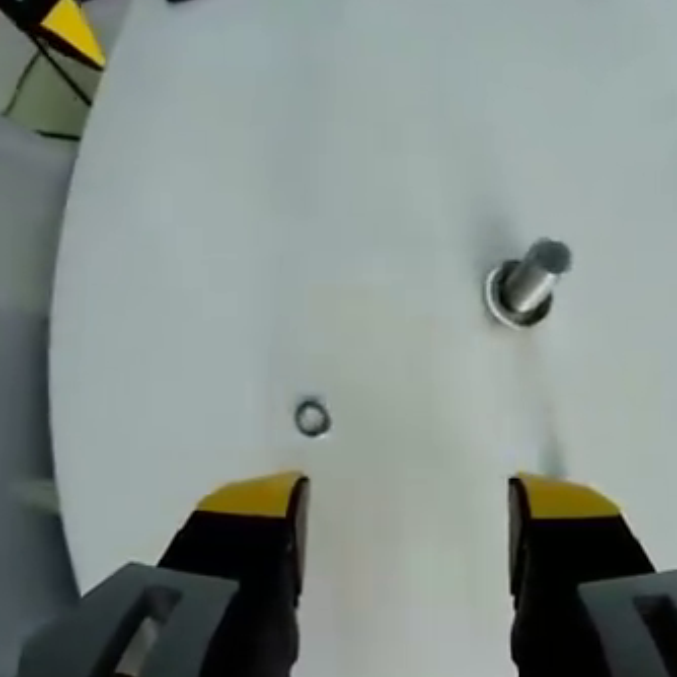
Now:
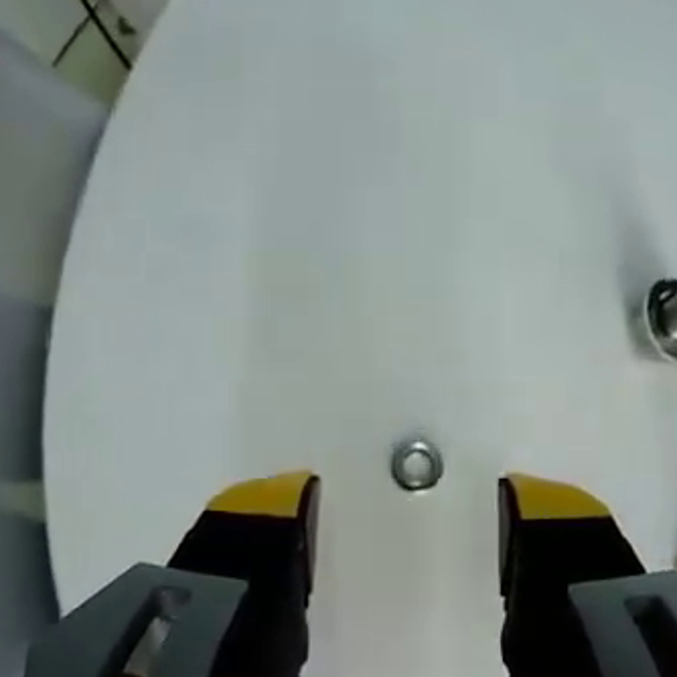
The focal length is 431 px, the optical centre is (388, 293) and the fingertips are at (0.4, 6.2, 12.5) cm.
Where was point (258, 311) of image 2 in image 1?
[200, 314]
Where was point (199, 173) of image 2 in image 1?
[150, 203]
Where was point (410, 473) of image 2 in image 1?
[309, 423]
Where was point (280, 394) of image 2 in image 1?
[220, 376]
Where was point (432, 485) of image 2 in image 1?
[325, 431]
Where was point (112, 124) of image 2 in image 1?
[79, 163]
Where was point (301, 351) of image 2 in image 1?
[231, 343]
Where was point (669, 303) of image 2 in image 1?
[508, 280]
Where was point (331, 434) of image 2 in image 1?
[260, 408]
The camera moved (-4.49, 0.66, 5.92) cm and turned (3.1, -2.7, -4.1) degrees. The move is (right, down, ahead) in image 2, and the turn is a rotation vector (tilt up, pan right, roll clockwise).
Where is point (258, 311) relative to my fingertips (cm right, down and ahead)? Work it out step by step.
In image 1: (200, 314)
Lens distortion: too large to triangulate
Depth: about 17.5 cm
Right of the camera: about -5.5 cm
Down from the camera: about 0.8 cm
Offset = (right, down, depth) - fingertips = (-5.5, 0.8, 17.5) - (0.4, 6.2, 12.5) = (-5.9, -5.4, 5.0) cm
Between the fingers? no
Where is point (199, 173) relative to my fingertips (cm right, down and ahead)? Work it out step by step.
In image 1: (150, 203)
Lens distortion: too large to triangulate
Depth: about 20.3 cm
Right of the camera: about -9.8 cm
Down from the camera: about -6.2 cm
Offset = (right, down, depth) - fingertips = (-9.8, -6.2, 20.3) - (0.4, 6.2, 12.5) = (-10.2, -12.4, 7.8) cm
Between the fingers? no
